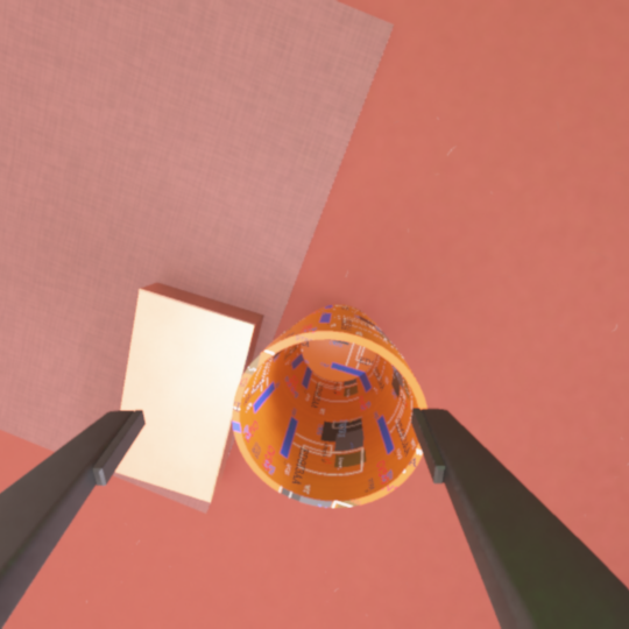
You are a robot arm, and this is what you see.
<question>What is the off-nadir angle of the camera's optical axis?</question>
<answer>16°</answer>
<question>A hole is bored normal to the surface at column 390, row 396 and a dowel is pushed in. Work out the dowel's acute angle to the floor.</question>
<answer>8°</answer>
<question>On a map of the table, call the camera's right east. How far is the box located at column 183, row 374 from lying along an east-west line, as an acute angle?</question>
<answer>74°</answer>
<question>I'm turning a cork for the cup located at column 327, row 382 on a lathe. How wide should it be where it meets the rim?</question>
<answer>6.8 cm</answer>
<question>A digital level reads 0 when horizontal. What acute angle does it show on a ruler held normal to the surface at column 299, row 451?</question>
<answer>6°</answer>
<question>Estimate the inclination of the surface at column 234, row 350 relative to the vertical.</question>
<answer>90°</answer>
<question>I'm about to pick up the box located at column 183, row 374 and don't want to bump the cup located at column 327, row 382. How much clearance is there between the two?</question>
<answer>2.0 cm</answer>
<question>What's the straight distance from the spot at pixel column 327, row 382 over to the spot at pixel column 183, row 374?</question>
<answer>8.5 cm</answer>
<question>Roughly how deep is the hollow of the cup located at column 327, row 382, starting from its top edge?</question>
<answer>8.7 cm</answer>
